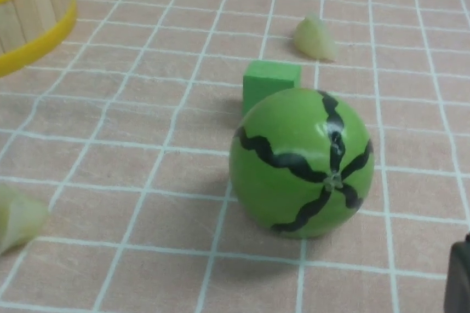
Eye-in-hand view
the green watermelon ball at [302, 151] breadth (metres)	0.07
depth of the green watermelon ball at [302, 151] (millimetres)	232
